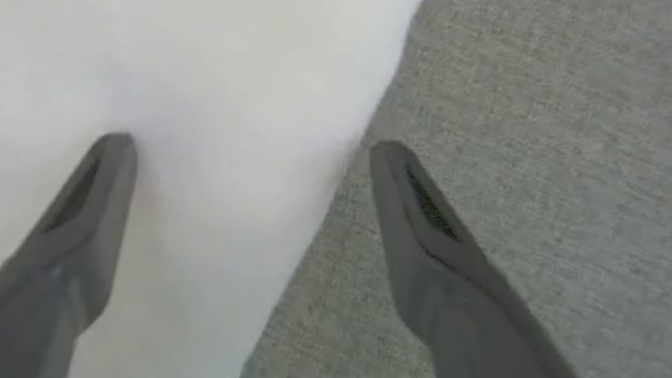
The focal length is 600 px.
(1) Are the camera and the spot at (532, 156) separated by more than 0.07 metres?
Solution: yes
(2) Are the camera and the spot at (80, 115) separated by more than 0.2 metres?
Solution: no
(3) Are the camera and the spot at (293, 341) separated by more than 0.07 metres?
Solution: yes
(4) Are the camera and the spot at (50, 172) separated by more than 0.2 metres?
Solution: no
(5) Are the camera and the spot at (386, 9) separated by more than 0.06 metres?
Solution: yes
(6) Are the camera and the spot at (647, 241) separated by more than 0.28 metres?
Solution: no
